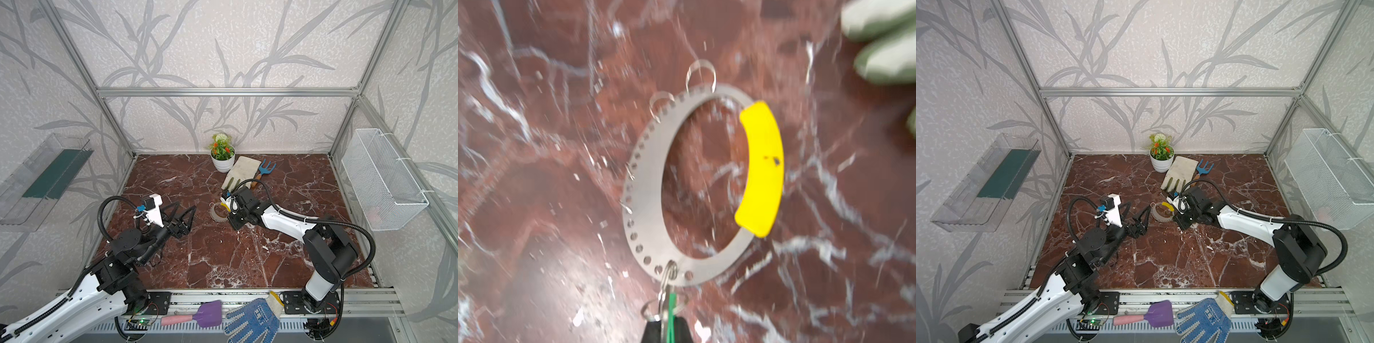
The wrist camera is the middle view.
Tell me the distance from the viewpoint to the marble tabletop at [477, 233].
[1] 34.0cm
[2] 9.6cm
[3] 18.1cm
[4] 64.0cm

3

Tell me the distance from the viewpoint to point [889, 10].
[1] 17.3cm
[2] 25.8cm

1

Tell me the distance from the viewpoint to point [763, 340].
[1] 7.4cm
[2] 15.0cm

2

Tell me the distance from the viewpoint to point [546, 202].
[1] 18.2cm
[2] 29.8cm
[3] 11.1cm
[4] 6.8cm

1

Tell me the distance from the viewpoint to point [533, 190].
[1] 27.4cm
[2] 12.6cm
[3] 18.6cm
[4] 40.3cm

3

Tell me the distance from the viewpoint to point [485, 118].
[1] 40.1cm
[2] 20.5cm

2

